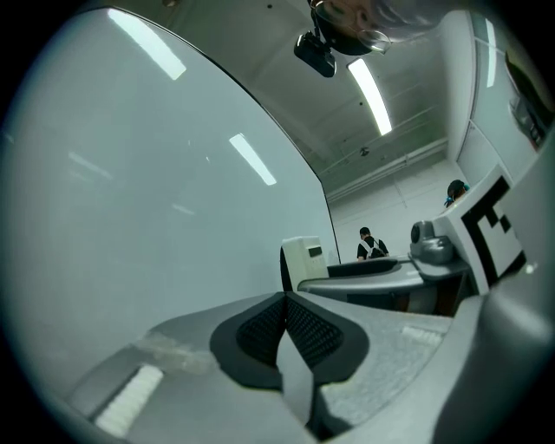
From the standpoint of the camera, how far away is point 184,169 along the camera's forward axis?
0.432 ft

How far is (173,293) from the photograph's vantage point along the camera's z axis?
0.092m

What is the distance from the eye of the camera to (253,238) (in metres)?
0.200

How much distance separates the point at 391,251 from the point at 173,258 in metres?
3.739

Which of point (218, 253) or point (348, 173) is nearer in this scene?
point (218, 253)

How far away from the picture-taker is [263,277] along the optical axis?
19.5 cm

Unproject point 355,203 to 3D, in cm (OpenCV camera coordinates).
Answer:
(210.1, -54.3, 330.3)

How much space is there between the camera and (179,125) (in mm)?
131

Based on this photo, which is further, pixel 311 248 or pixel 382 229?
pixel 382 229

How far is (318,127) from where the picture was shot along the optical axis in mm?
2315

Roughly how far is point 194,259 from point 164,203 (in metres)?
0.066

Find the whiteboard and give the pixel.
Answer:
(130, 216)

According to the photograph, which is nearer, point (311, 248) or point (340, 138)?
point (311, 248)

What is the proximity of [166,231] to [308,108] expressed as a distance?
298.3 centimetres

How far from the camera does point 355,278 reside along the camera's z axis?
89 millimetres

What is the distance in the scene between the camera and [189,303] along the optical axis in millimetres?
100

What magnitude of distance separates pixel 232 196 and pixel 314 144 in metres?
3.151

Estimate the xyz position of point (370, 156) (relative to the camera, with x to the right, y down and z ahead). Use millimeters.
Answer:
(2315, -1682, 2704)

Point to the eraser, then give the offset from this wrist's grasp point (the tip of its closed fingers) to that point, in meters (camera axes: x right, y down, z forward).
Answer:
[306, 260], offset (0.019, -0.016, 0.015)
